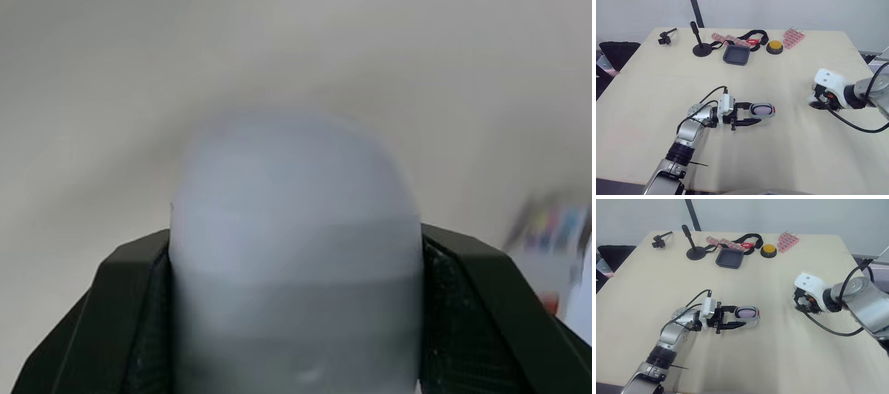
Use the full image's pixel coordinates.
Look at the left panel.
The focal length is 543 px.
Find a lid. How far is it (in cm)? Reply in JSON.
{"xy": [294, 301], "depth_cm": 7.6}
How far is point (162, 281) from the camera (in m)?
0.078
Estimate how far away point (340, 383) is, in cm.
7.7
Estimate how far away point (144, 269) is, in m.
0.075
